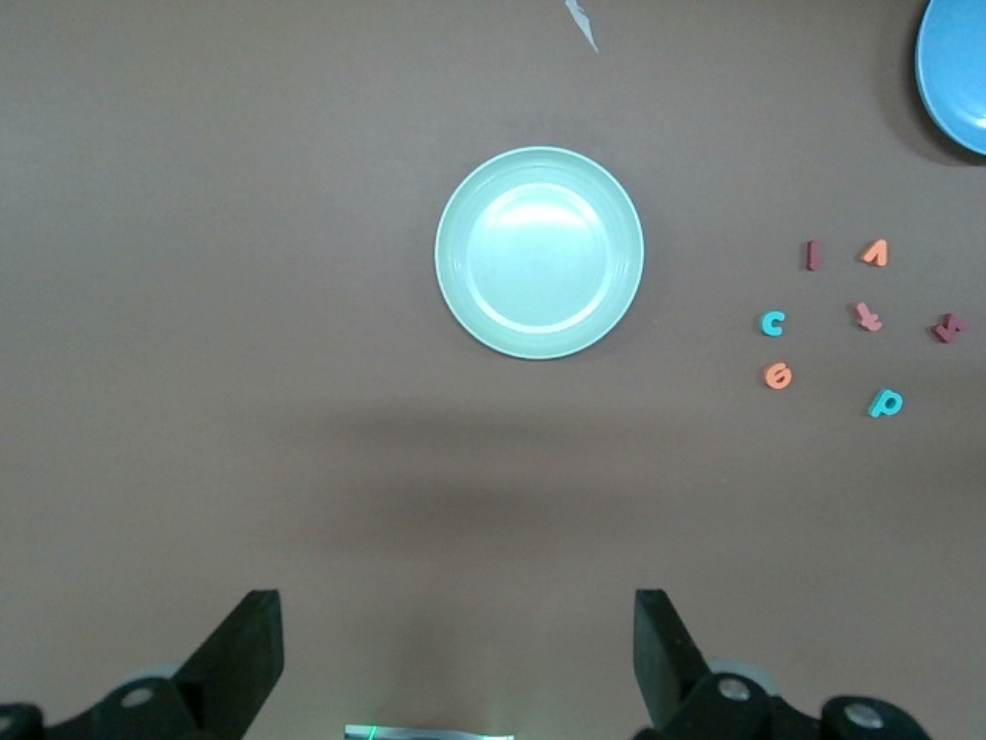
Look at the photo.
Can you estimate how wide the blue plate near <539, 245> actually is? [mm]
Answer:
It measures about 195 mm.
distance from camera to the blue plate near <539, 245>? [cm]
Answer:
Looks like 57.9 cm.
